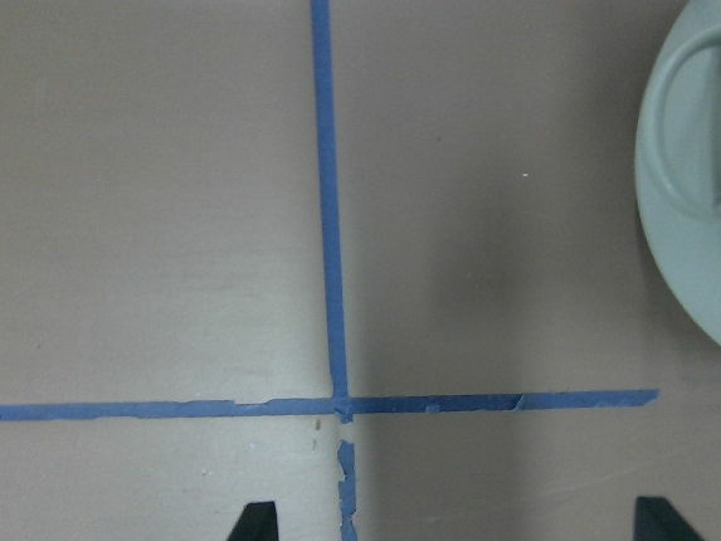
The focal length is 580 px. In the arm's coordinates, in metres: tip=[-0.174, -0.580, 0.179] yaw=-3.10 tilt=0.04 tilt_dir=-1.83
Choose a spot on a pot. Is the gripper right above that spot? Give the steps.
Pot: at (720, 154)
Where the gripper would land: (426, 380)
Gap right in the image ≈ 0.104 m
Gap up in the image ≈ 0.105 m
Image right, in the arm's axes = (cos(yaw), sin(yaw)) = (cos(-3.10), sin(-3.10)) = (-0.999, -0.042)
Image up, in the arm's axes = (-sin(yaw), cos(yaw)) = (0.042, -0.999)
Move = gap right · image right + gap up · image up = 0.104 · (-0.999, -0.042) + 0.105 · (0.042, -0.999) = (-0.099, -0.109) m
Target = tip + move = (-0.174, -0.580) + (-0.099, -0.109) = (-0.273, -0.689) m
Distance to move = √((-0.099)² + (-0.109)²) = 0.147 m
Lined up (within 0.02 m)? 0.147 ≥ 0.02, so no
